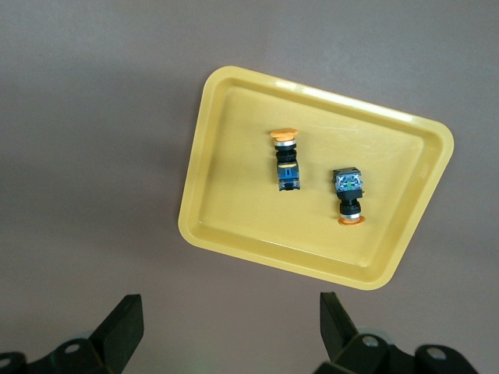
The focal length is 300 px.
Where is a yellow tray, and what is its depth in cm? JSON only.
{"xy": [236, 214], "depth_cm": 47.0}
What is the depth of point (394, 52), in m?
0.381
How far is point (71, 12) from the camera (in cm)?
39.7
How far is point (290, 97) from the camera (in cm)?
39.6
